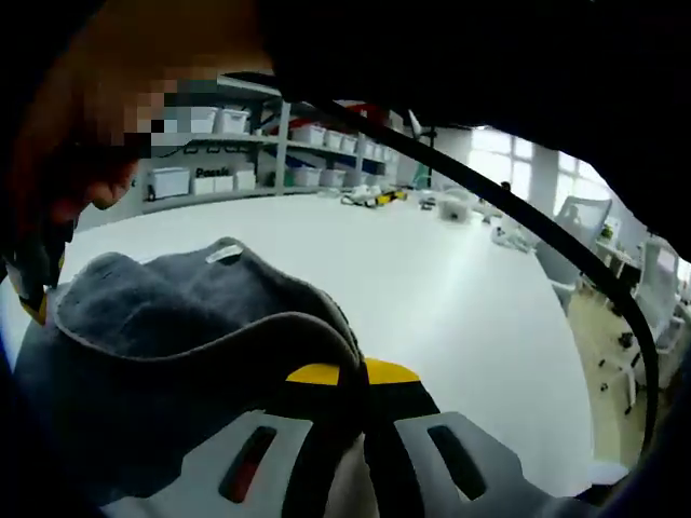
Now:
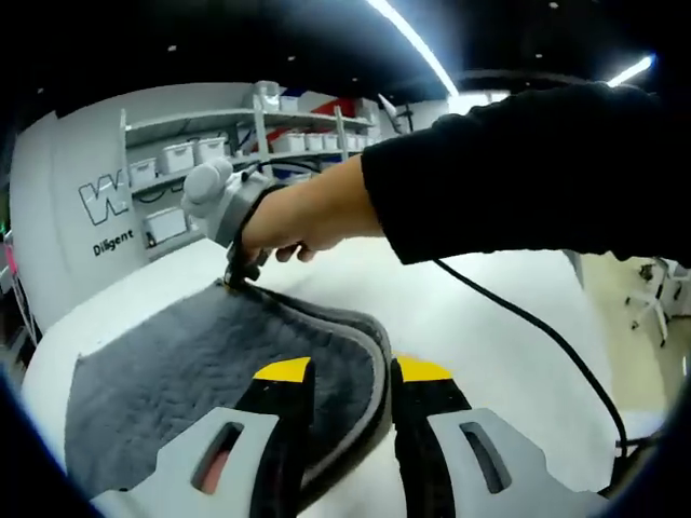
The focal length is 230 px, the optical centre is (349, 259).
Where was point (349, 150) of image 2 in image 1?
[364, 157]
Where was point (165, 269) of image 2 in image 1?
[161, 222]
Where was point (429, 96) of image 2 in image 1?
[455, 124]
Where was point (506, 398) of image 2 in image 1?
[498, 412]
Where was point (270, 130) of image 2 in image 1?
[294, 117]
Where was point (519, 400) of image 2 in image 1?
[510, 416]
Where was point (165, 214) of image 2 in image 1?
[172, 172]
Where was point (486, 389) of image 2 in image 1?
[479, 400]
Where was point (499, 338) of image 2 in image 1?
[493, 355]
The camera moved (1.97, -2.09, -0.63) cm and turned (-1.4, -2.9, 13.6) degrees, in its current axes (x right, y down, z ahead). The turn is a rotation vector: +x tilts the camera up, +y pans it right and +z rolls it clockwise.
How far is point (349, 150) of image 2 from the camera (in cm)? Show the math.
In image 1: (364, 157)
Lens distortion: too large to triangulate
Estimated depth ≈ 344.1 cm
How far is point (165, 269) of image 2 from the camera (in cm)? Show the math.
In image 1: (161, 222)
Lens distortion: too large to triangulate
Estimated depth ≈ 55.3 cm
